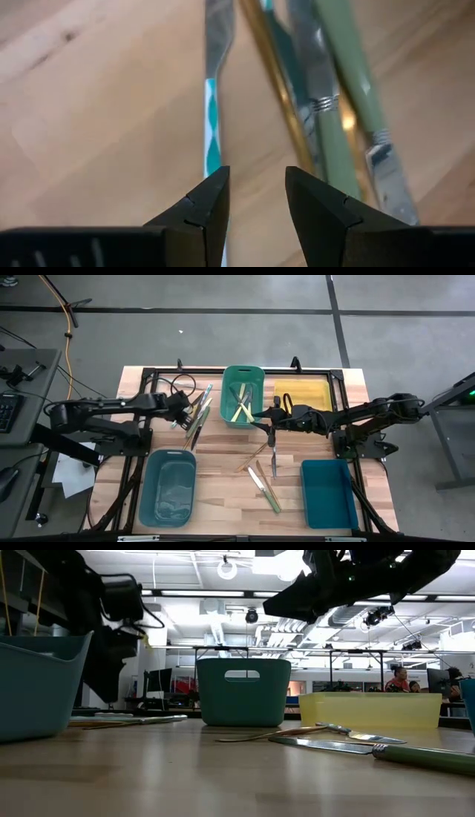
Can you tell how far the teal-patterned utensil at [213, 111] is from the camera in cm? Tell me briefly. The depth is 15.1 centimetres.
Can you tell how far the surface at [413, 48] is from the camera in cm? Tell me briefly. The depth is 15.7 centimetres.
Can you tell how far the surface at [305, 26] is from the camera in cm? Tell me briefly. The depth is 15.4 centimetres.
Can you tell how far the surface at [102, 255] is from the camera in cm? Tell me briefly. The depth is 3.5 centimetres.
